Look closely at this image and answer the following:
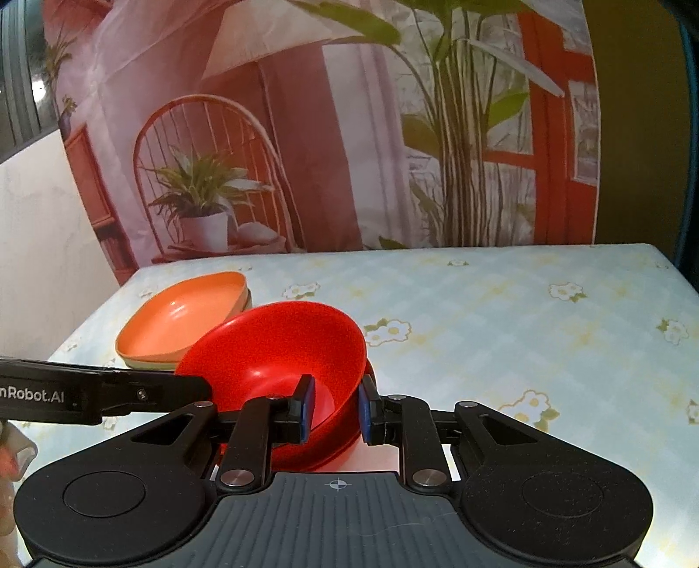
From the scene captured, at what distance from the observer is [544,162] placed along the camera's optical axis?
352 mm

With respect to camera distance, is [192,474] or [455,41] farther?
[455,41]

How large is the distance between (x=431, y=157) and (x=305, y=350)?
0.363 m

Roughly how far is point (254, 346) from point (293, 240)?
0.422 m

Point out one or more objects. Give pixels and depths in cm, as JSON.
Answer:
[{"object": "orange square plate", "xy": [184, 314], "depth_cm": 36.8}]

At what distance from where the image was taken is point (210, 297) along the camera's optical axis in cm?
37.2

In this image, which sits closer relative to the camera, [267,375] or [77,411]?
[77,411]

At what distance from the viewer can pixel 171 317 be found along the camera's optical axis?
0.363m

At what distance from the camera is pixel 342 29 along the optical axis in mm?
334

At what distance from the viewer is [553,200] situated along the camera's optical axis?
14.78 inches

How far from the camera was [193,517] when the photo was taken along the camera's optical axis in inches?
1.71

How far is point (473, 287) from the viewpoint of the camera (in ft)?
1.097

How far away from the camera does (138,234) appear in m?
0.731

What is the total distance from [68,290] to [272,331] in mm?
1124

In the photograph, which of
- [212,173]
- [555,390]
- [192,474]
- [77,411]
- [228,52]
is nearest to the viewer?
[192,474]

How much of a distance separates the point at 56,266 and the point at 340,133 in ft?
3.440

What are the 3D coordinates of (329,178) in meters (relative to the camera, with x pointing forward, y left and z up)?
(0.497, 0.009, 0.205)

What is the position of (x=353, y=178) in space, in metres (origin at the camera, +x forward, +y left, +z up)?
(0.485, -0.029, 0.199)
